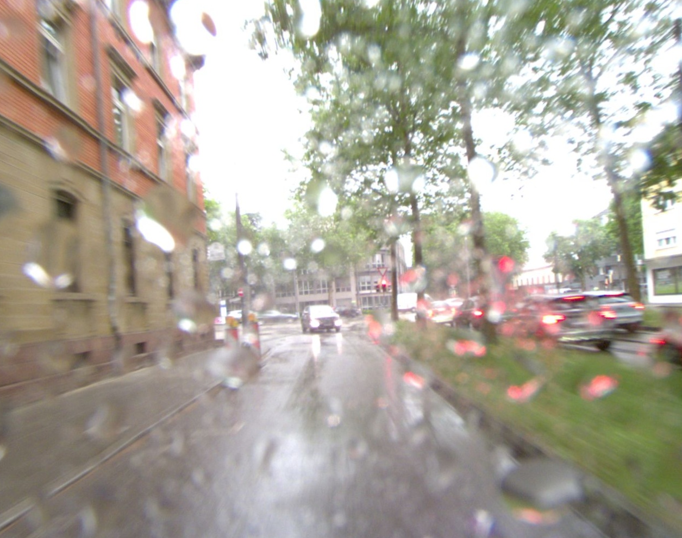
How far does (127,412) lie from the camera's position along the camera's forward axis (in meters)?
8.00

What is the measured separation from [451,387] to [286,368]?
6.42 metres

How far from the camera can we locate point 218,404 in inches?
375

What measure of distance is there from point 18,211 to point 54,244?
1.83 meters

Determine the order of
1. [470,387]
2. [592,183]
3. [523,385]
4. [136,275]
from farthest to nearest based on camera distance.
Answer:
[592,183] → [136,275] → [470,387] → [523,385]

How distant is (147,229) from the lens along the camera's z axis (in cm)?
1403

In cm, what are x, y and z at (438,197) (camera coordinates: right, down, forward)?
(487, -350, 2549)

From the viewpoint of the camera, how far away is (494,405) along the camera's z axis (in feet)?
20.9

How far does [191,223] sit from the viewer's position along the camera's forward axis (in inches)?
724

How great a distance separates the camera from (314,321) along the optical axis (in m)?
29.4

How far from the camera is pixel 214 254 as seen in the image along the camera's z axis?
20497 millimetres

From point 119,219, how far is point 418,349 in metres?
8.23

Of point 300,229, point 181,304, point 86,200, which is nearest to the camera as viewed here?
point 86,200

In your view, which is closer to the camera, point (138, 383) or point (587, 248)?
point (138, 383)

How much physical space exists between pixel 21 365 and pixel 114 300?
383cm

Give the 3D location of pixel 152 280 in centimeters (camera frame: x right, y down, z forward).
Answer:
(-540, 36, 1403)

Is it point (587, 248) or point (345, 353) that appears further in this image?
point (587, 248)

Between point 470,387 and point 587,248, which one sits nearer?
point 470,387

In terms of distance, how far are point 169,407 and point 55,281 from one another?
3221 mm

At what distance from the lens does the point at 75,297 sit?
10.1m

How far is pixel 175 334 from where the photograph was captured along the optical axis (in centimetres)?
1530

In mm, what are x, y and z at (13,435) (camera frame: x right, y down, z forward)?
(-4478, 2277, 6500)

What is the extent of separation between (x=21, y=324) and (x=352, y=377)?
6684mm
